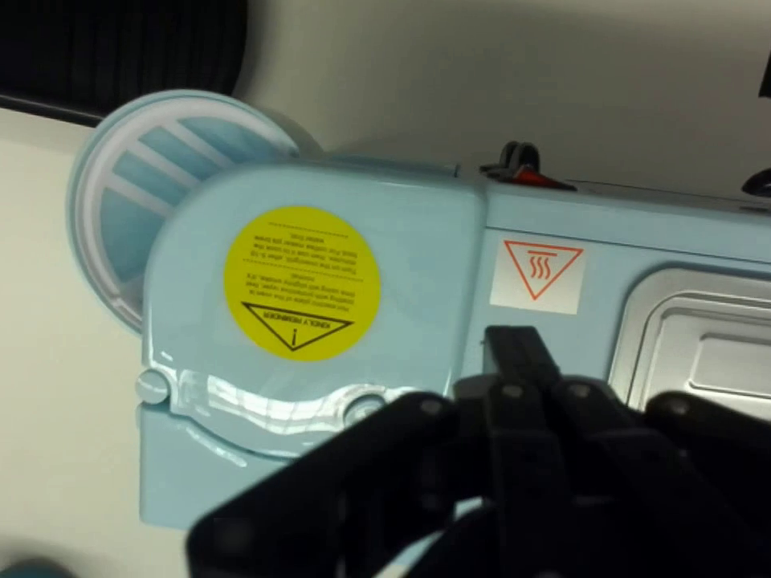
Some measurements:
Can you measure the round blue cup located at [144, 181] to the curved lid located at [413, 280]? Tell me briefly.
Straight line: 5 inches.

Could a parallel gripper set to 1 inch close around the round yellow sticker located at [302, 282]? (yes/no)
No.

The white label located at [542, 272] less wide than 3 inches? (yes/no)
Yes.

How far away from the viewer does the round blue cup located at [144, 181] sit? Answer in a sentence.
That's 11 inches.

